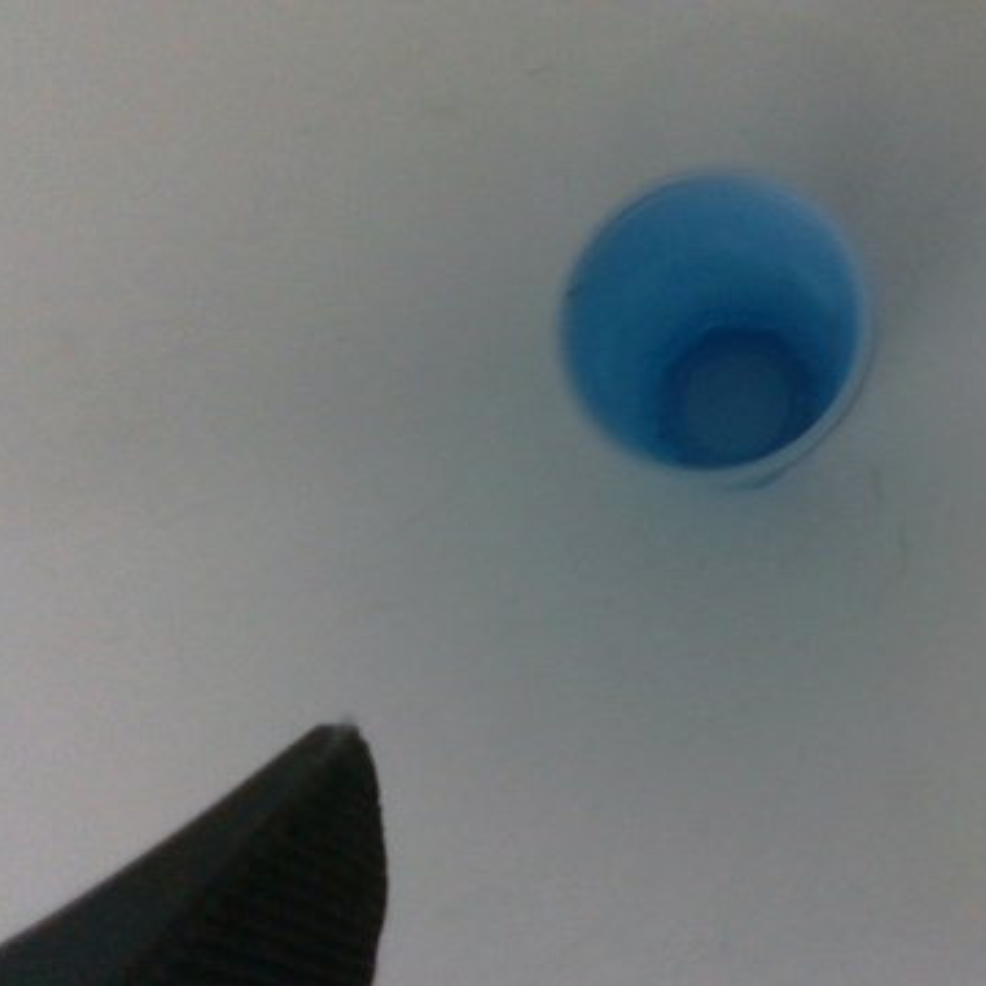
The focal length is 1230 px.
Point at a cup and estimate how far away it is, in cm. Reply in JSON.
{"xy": [716, 327], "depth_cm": 34.2}
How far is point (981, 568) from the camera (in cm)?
32.9
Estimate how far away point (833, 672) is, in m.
0.329
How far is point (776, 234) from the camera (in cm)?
28.6
